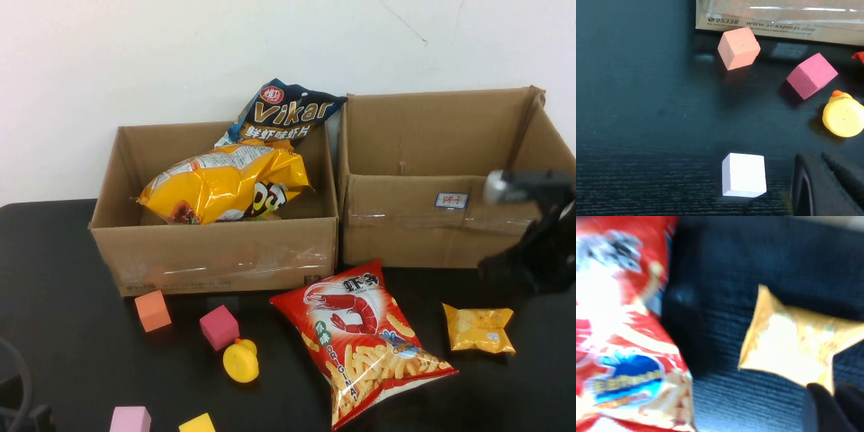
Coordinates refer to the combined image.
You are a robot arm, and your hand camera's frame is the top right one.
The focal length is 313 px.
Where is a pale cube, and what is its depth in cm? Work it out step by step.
Pixel: (743, 174)
Endpoints: (721, 175), (765, 175)
Size in pixels = 765 − 721 = 44 px
Actual size ≈ 4.5 cm
Depth = focal length × actual size ÷ size in pixels = 313 × 4.5 ÷ 44 = 32.0 cm
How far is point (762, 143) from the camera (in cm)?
35.9
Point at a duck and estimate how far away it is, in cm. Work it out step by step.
Pixel: (843, 116)
Endpoints: (835, 134), (854, 99)
Size in pixels = √((854 − 835)² + (134 − 99)²) = 40 px
Actual size ≈ 4.6 cm
Depth = focal length × actual size ÷ size in pixels = 313 × 4.6 ÷ 40 = 36.0 cm
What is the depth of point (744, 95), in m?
0.385
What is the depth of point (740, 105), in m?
0.378
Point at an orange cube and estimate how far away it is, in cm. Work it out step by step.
Pixel: (738, 48)
Endpoints: (719, 53), (758, 42)
Size in pixels = √((758 − 719)² + (53 − 42)²) = 41 px
Actual size ≈ 5.2 cm
Depth = focal length × actual size ÷ size in pixels = 313 × 5.2 ÷ 41 = 39.7 cm
